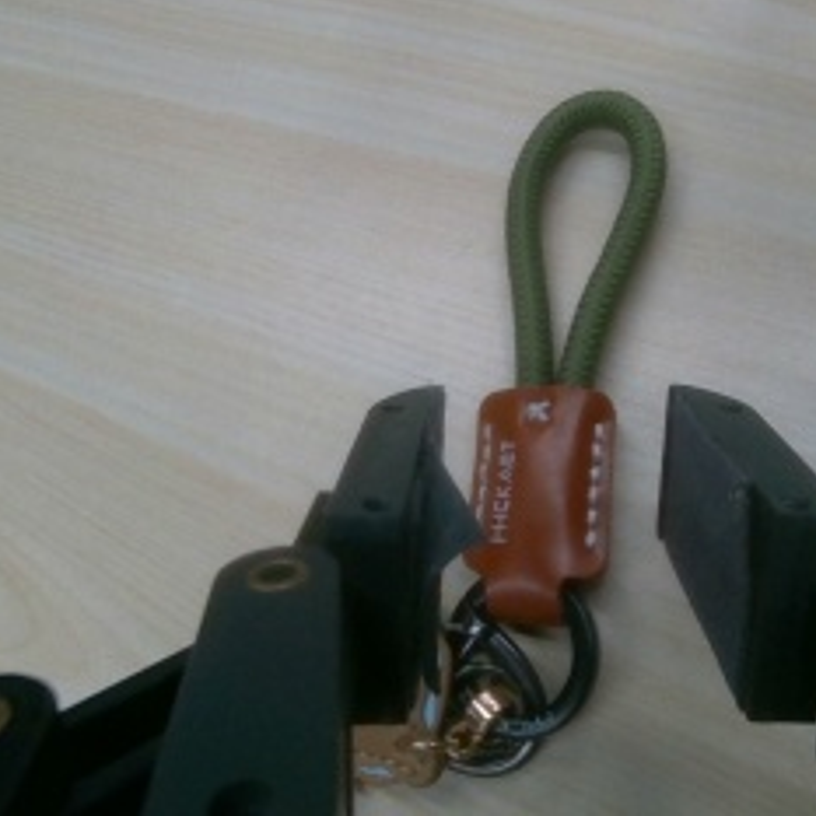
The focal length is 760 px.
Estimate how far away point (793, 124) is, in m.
0.150
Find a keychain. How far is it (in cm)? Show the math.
Position in the image: (544, 425)
Edge pixels: (505, 771), (598, 91)
Apparent span = √((598 − 505)² + (771 − 91)²) = 686 px
Real span ≈ 12.9 cm
Distance = focal length × real span / apparent span = 760 × 12.9 / 686 = 14.3 cm
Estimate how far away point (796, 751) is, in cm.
11.9
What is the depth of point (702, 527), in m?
0.089
